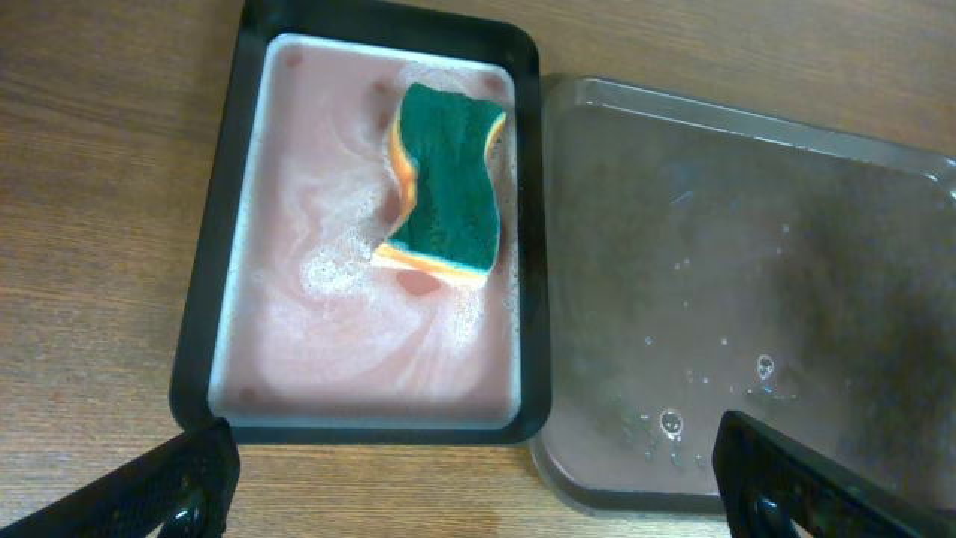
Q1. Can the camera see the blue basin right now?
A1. No

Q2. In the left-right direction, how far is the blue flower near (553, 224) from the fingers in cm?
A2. The camera can't see the blue flower from here.

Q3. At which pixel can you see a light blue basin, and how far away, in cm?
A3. I don't see the light blue basin anywhere in the frame.

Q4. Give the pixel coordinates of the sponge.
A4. (445, 183)

